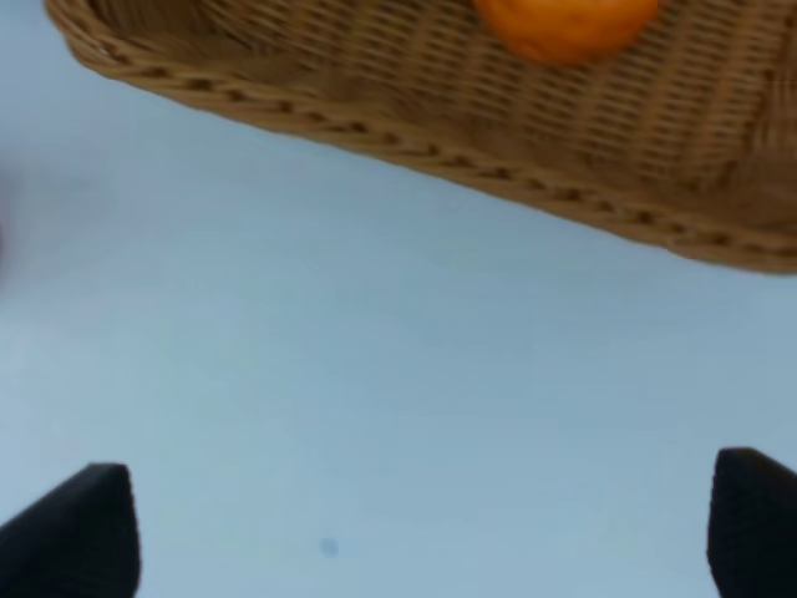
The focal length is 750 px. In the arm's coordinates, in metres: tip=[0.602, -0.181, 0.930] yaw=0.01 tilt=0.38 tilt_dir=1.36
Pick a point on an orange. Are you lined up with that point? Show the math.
Orange: pixel (567, 25)
Going straight down, the gripper lands at: (365, 367)
Error right in the image ≈ 0.068 m
Error up in the image ≈ 0.124 m
Image right, in the arm's axes = (cos(yaw), sin(yaw)) = (cos(0.01), sin(0.01)) = (1.000, 0.010)
Image up, in the arm's axes = (-sin(yaw), cos(yaw)) = (-0.010, 1.000)
Move = error right · image right + error up · image up = 0.068 · (1.000, 0.010) + 0.124 · (-0.010, 1.000) = (0.067, 0.125) m
New position = tip + move = (0.602, -0.181) + (0.067, 0.125) = (0.669, -0.056) m
Distance to move = √(0.067² + 0.125²) = 0.142 m
Lined up (within 0.02 m)? 0.142 ≥ 0.02, so no
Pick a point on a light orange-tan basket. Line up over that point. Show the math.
Light orange-tan basket: pixel (375, 118)
Going straight down, the gripper lands at: (365, 367)
Error right in the image ≈ 0.001 m
Error up in the image ≈ 0.091 m
Image right, in the arm's axes = (cos(yaw), sin(yaw)) = (cos(0.01), sin(0.01)) = (1.000, 0.010)
Image up, in the arm's axes = (-sin(yaw), cos(yaw)) = (-0.010, 1.000)
Move = error right · image right + error up · image up = 0.001 · (1.000, 0.010) + 0.091 · (-0.010, 1.000) = (0.000, 0.091) m
New position = tip + move = (0.602, -0.181) + (0.000, 0.091) = (0.602, -0.090) m
Distance to move = √(0.000² + 0.091²) = 0.091 m
Lined up to begin with (within 0.02 m)? 0.091 ≥ 0.02, so no
